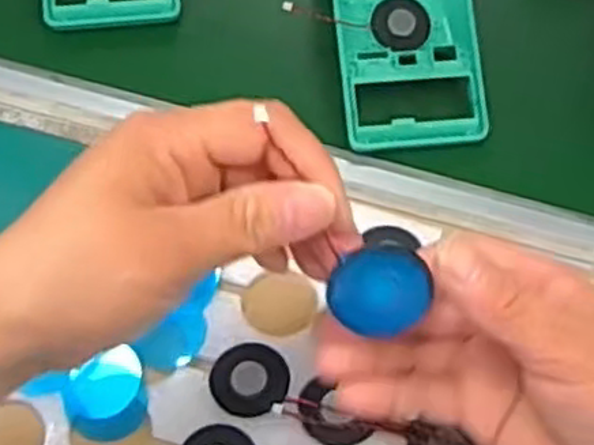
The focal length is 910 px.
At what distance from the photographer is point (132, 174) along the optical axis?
273 mm

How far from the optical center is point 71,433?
0.399 m

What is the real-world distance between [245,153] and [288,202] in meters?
0.020

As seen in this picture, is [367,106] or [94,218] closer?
[94,218]

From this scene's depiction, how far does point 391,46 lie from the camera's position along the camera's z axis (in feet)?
1.770

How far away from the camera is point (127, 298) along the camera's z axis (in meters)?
0.272

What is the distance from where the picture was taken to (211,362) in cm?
41.3

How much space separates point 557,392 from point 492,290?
0.040 metres

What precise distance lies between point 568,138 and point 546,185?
0.041m

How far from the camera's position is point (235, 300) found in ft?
1.409

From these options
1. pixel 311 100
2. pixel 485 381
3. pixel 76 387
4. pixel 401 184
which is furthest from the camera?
pixel 311 100

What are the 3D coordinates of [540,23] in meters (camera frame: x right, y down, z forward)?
(0.160, -0.131, 0.594)

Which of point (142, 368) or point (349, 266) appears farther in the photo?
point (142, 368)

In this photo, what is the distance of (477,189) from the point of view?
52.1cm

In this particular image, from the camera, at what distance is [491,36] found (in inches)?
23.14

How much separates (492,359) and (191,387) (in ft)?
0.452

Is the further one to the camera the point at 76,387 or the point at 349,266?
the point at 76,387

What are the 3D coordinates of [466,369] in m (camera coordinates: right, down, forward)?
(0.064, 0.056, 0.343)

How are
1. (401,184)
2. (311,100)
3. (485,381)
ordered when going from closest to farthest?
(485,381)
(401,184)
(311,100)

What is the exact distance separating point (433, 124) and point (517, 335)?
0.813 feet

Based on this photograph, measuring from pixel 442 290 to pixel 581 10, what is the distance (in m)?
0.370

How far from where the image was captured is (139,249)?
270mm

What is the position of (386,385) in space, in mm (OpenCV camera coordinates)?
(33, 61, 338)
